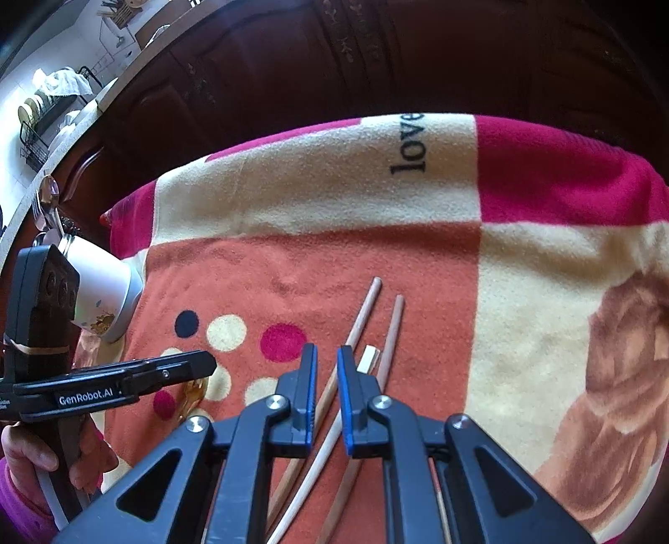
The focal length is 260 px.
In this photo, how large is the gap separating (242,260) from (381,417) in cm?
17.8

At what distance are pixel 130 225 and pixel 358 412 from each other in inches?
15.39

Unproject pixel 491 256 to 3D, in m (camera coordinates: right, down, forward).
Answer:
(0.110, -0.020, 0.140)

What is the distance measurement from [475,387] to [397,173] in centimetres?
14.6

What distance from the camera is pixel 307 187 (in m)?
0.188

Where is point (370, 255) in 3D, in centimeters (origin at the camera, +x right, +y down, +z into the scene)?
(3.3, -2.2, 17.5)

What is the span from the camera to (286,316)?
0.576ft

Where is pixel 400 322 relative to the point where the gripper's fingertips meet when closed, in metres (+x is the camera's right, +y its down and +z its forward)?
(0.046, -0.015, 0.020)

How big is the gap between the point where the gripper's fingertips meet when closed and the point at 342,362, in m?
0.025

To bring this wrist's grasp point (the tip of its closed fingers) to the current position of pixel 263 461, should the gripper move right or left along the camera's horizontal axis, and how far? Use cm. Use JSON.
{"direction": "left", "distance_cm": 1.7}

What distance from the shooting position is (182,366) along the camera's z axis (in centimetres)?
14.1

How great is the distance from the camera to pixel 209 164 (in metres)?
0.219

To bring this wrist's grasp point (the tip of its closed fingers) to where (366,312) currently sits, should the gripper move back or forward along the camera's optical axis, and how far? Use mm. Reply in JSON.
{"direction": "forward", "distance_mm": 27}

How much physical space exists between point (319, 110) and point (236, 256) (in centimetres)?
47.1

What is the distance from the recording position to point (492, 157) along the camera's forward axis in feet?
0.424

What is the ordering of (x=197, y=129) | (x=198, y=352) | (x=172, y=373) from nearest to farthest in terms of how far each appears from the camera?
(x=172, y=373), (x=198, y=352), (x=197, y=129)

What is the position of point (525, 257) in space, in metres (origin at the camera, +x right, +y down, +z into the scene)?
(0.132, -0.019, 0.128)

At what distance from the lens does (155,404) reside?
7.24 inches

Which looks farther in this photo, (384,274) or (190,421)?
(384,274)

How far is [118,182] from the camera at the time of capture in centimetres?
62.7

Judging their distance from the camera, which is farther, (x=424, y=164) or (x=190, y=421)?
(x=424, y=164)

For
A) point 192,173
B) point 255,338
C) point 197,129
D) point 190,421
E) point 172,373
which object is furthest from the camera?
point 197,129

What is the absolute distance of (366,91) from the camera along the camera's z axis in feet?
1.377

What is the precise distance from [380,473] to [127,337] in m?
0.295

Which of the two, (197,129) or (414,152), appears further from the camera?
(197,129)

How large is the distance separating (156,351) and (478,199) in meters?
0.303

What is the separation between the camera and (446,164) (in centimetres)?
14.5
